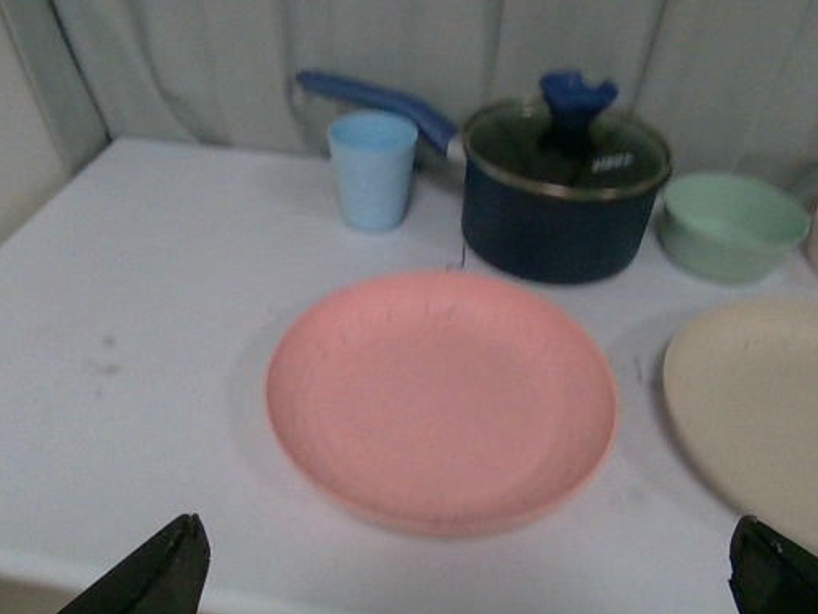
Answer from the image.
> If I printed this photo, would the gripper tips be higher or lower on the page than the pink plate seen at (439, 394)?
In the photo, the gripper tips appear lower than the pink plate seen at (439, 394).
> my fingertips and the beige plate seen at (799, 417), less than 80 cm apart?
Yep
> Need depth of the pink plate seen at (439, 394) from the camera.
Close to 44.8 cm.
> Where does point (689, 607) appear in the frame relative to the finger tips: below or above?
In the frame, point (689, 607) is below the finger tips.
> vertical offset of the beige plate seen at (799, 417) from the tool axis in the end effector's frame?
Go 16.5 cm down.
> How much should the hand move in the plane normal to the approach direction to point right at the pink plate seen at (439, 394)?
It's 2.2 cm right and 16.0 cm down in the gripper's frame.
